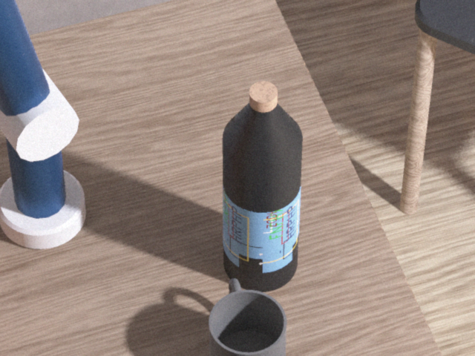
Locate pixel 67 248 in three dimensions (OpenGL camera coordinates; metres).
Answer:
(-0.202, -0.084, -2.416)

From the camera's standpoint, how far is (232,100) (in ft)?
8.392

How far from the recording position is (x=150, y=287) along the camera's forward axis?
7.816 ft

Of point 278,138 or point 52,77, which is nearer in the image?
point 278,138

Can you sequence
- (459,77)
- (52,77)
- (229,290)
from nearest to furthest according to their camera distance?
(229,290), (52,77), (459,77)

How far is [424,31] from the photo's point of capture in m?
2.885

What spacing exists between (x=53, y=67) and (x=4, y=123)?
0.340 meters

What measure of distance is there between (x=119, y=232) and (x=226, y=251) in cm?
15.1

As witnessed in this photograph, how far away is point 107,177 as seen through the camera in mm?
2482

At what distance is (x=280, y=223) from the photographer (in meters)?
2.280

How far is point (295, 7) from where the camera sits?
3.507 metres

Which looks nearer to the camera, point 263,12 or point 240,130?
point 240,130

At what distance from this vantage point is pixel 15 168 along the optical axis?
7.672 feet

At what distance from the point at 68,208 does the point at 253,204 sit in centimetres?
27.3

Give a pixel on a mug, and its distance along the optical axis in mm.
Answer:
(247, 324), 2330 mm

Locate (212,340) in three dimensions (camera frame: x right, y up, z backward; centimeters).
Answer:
(-2.8, -17.9, -224.9)

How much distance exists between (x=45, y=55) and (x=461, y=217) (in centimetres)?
89.5

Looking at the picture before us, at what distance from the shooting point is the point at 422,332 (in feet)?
7.689
